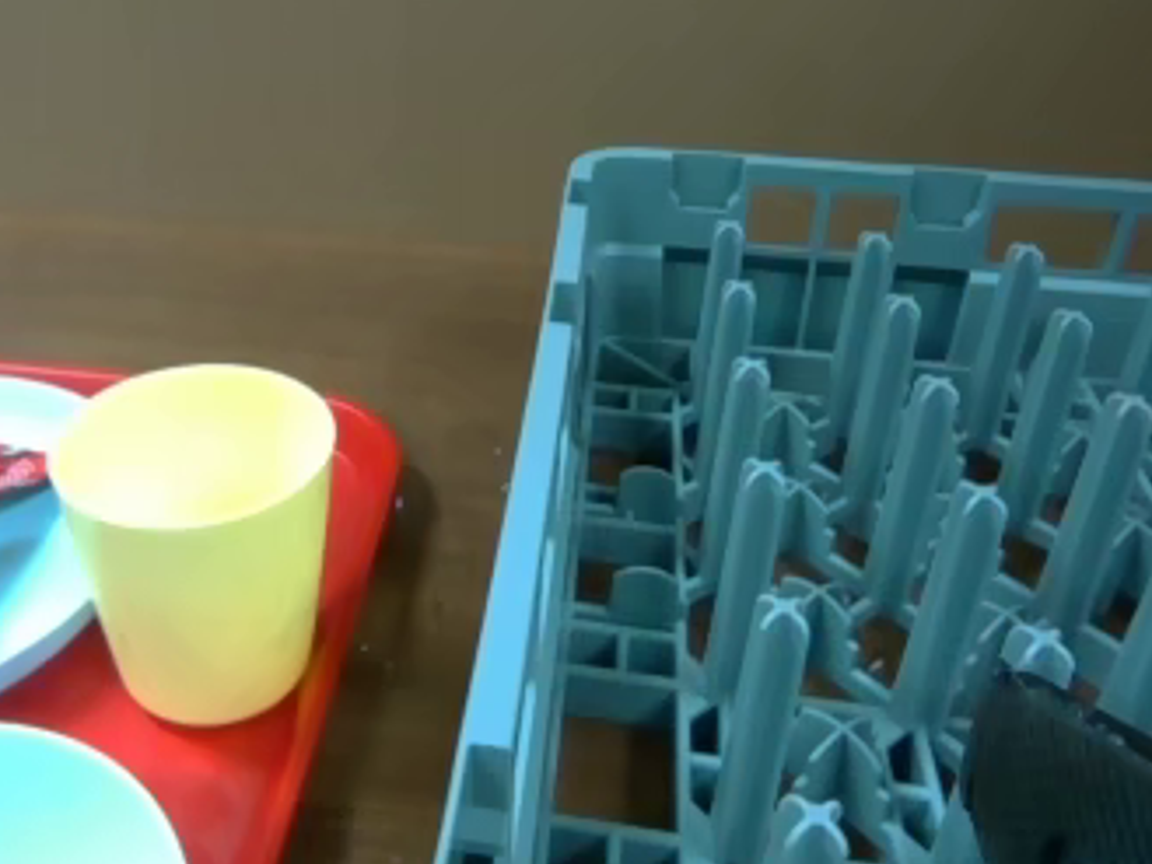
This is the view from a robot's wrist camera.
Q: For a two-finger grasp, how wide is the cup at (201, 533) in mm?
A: Something like 65 mm.
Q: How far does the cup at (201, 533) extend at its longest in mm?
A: Roughly 102 mm at its longest.
